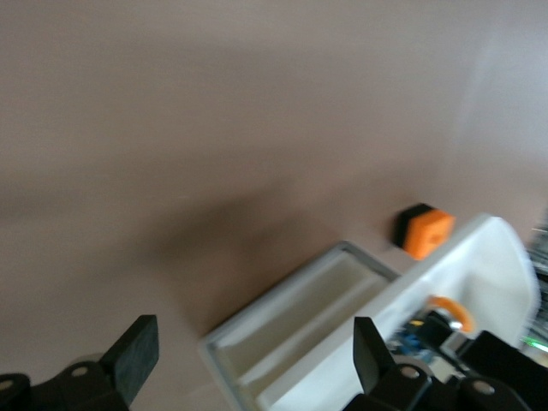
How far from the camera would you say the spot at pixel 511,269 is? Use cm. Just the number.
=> 37.5
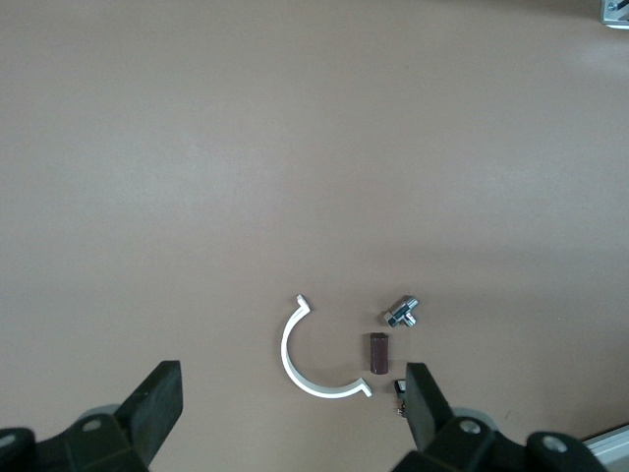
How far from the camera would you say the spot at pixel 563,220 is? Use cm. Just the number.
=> 62.0
